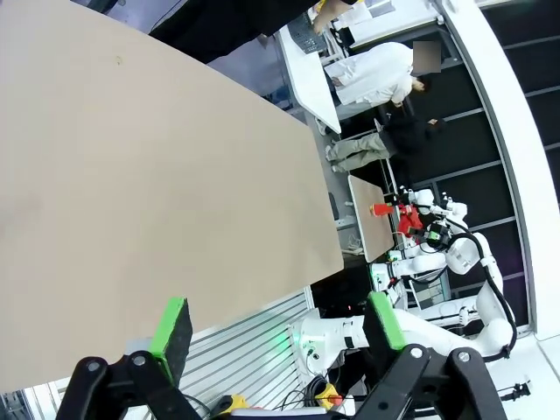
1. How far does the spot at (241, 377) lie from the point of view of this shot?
75.2 centimeters
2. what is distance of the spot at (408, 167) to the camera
470.9 centimeters
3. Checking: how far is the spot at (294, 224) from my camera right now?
92.8 centimeters
